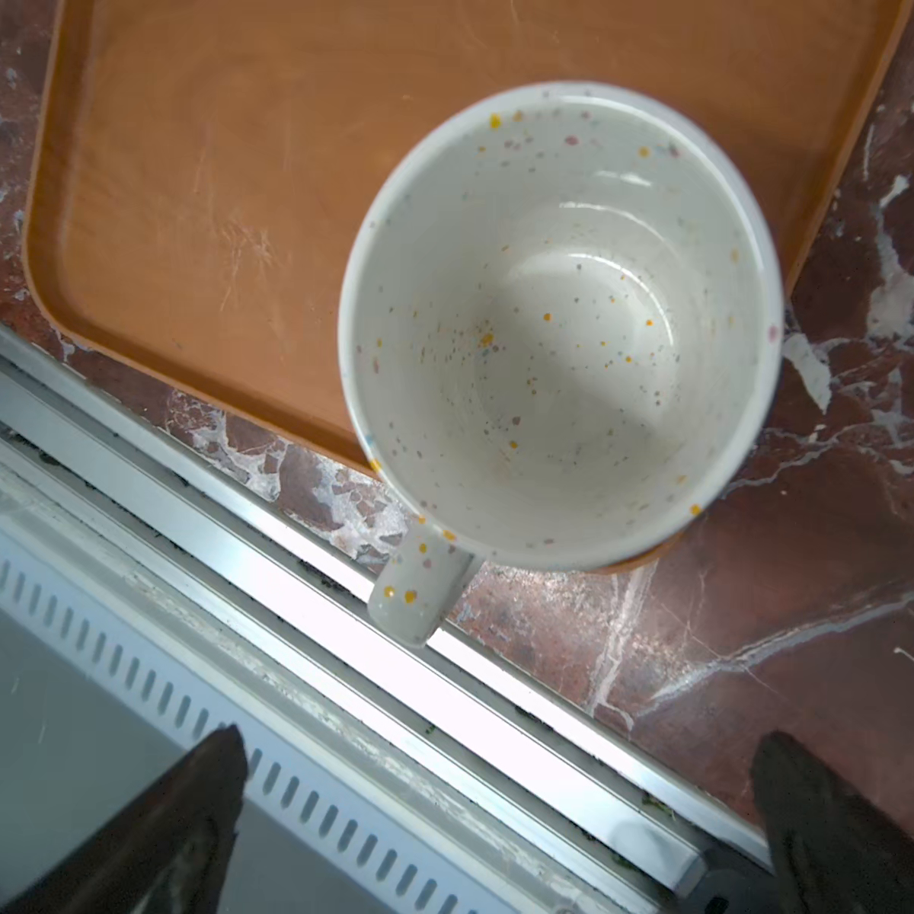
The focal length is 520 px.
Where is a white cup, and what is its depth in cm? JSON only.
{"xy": [558, 317], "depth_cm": 18.5}
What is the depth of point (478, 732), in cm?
22.3
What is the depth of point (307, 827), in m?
0.25
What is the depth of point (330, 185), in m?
0.21
